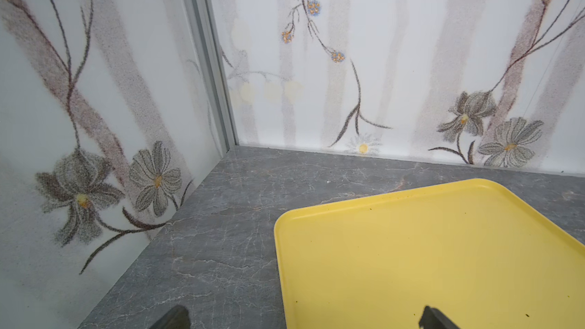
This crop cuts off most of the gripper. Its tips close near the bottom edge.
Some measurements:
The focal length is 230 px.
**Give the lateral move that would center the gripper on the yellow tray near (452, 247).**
19.4 centimeters to the right.

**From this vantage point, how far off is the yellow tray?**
30.4 centimeters.

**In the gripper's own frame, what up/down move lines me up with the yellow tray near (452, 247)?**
11.7 centimeters down.

